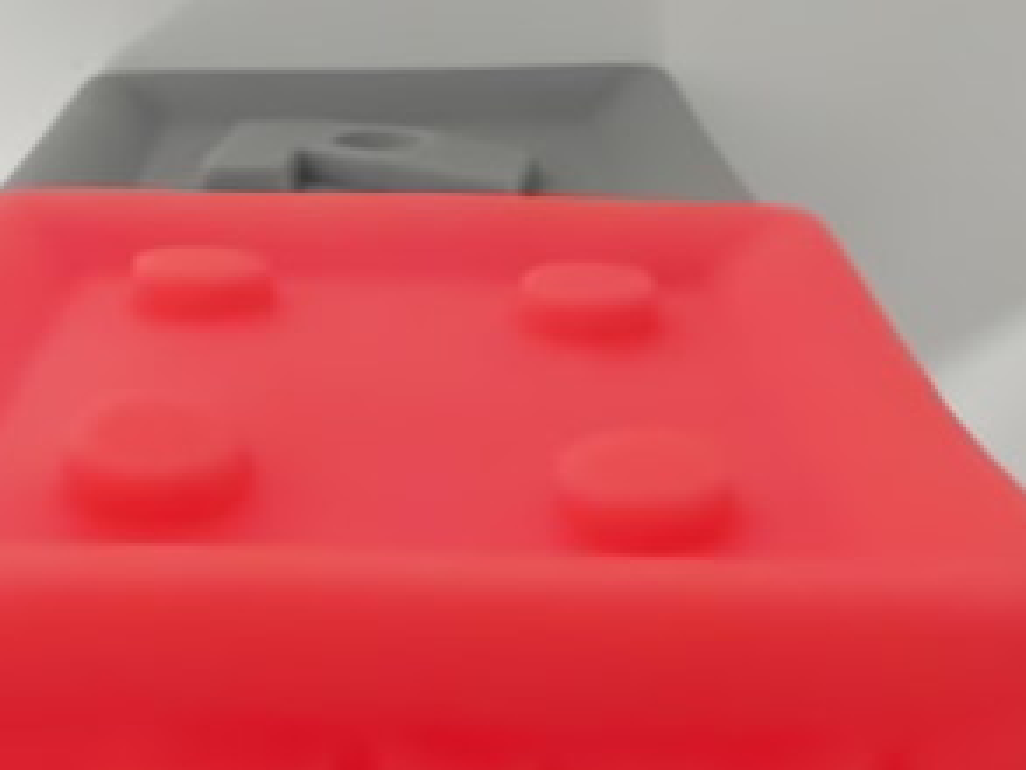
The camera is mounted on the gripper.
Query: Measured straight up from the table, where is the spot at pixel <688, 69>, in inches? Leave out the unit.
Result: 0.0
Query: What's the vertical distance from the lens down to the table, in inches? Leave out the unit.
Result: 6.5
